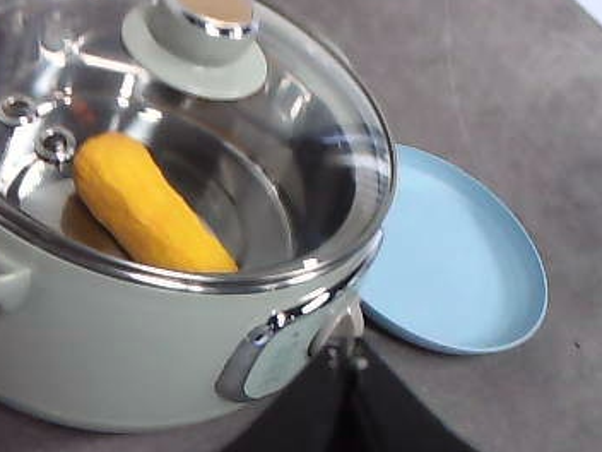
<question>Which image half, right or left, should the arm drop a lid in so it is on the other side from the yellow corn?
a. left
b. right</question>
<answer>b. right</answer>
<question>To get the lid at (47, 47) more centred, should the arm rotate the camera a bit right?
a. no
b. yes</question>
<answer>a. no</answer>
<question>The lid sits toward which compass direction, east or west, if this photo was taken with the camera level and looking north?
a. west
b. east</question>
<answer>a. west</answer>
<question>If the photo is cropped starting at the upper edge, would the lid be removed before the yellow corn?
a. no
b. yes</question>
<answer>b. yes</answer>
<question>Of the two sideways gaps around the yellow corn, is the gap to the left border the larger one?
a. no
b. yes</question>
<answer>a. no</answer>
